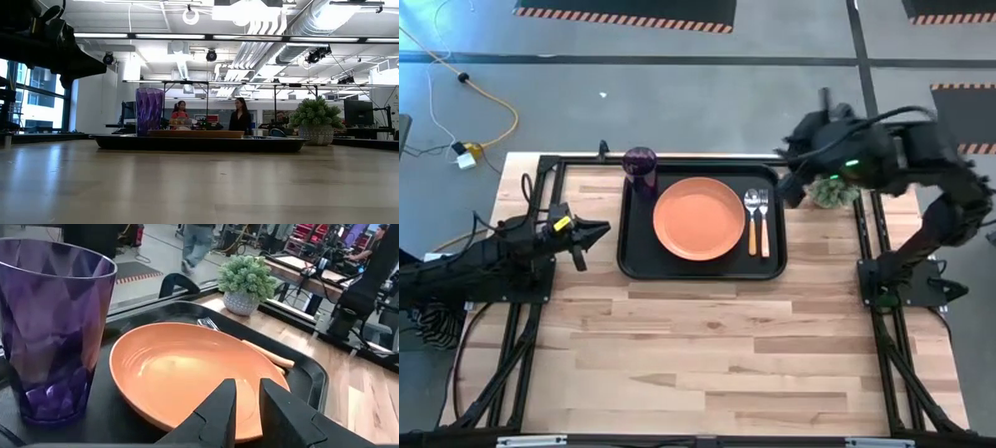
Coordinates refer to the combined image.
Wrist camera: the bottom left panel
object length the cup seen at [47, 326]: 0.171 metres
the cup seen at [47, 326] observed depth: 0.204 metres
